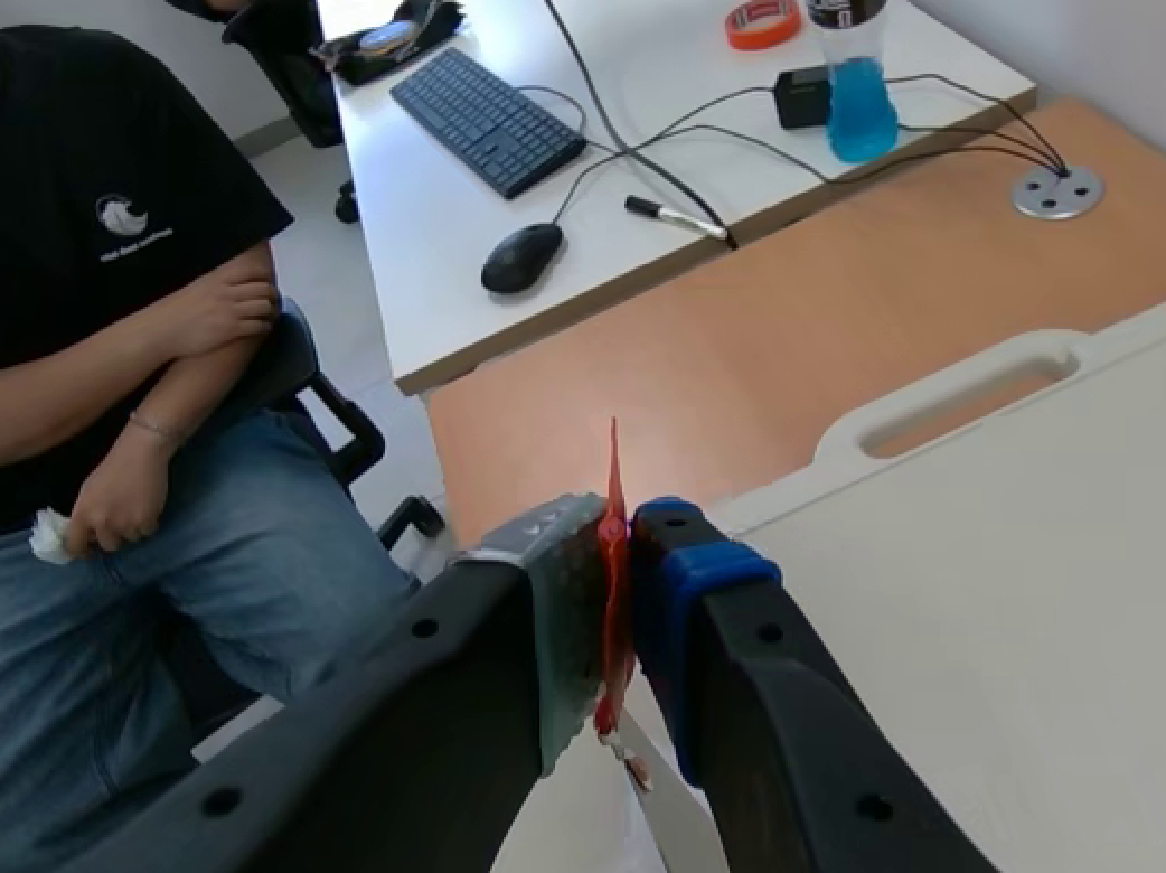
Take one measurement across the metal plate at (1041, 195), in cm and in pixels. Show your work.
Actual size ≈ 7.5 cm
Opposite edges: (1012, 193), (1102, 193)
Size in pixels = 1102 − 1012 = 90 px
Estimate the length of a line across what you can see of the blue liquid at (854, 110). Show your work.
Actual size ≈ 6.1 cm
Opposite edges: (831, 110), (894, 110)
Size in pixels = 894 − 831 = 63 px
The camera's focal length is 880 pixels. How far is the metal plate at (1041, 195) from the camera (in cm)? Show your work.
Distance = focal length × actual size / size in pixels = 880 × 7.5 / 90 = 73.3 cm
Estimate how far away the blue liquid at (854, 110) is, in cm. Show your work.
Distance = focal length × actual size / size in pixels = 880 × 6.1 / 63 = 85.2 cm
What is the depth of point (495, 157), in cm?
101.8
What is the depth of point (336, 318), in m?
2.222
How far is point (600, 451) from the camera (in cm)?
72.8
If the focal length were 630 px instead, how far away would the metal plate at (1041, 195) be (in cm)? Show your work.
Distance = focal length × actual size / size in pixels = 630 × 7.5 / 90 = 52.5 cm
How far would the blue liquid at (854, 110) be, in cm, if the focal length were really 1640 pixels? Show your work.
Distance = focal length × actual size / size in pixels = 1640 × 6.1 / 63 = 158.8 cm
